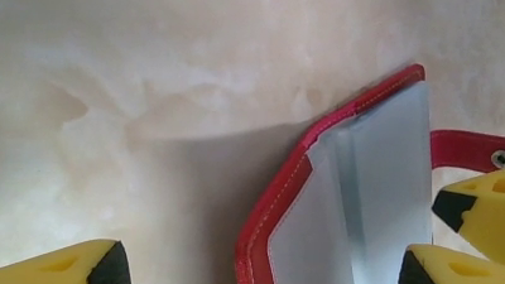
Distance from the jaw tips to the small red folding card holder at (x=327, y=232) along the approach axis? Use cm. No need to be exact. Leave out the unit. 7
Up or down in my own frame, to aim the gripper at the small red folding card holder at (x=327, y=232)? down
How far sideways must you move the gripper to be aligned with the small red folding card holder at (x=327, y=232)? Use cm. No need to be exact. right by 2
